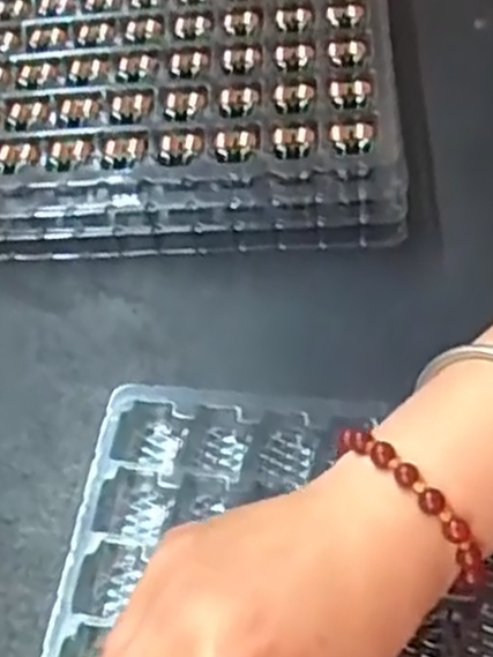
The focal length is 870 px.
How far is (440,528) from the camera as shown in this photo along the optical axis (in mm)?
265

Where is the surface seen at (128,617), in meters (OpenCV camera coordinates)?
(-0.035, 0.086, 0.258)

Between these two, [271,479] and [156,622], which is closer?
[156,622]

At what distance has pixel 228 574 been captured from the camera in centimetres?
24.7

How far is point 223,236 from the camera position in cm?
44.0

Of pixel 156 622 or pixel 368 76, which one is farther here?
pixel 368 76

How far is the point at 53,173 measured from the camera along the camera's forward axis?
42.7 centimetres

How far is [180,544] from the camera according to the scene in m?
0.264

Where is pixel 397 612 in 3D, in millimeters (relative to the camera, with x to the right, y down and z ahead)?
(44, 83, 258)

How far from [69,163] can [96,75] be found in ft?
0.227

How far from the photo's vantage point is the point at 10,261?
1.485ft

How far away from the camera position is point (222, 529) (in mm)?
266

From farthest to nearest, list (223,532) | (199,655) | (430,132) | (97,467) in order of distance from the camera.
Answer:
(430,132) > (97,467) > (223,532) > (199,655)

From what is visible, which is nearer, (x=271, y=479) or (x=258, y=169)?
(x=271, y=479)

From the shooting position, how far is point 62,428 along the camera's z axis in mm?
391

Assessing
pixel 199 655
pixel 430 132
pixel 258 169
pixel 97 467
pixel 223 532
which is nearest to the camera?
pixel 199 655

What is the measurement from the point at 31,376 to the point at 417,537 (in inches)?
8.50

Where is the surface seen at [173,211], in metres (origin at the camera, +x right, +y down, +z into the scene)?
(-0.036, -0.058, 0.432)

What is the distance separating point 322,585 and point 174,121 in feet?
0.881

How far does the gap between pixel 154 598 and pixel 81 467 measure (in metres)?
0.136

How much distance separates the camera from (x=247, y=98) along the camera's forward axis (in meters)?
0.447

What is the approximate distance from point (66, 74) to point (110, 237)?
10.3cm

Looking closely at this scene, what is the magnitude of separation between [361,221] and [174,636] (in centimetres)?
24.4
